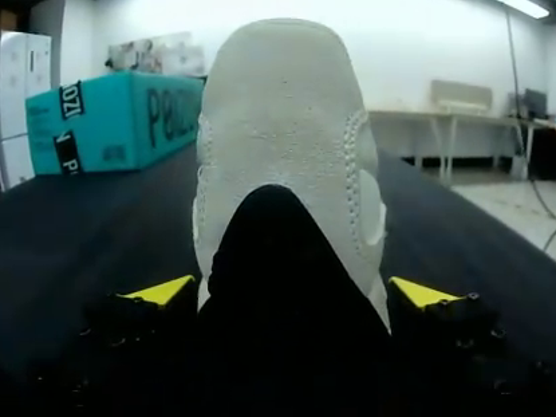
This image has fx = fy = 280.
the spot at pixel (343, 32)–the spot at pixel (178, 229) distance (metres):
3.16
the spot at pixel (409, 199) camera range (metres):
0.27
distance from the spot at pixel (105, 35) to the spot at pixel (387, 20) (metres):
3.52
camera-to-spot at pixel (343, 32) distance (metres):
2.60
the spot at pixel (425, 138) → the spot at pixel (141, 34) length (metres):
3.68
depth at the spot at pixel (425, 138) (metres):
2.98
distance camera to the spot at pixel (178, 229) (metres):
0.22
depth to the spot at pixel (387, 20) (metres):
2.52
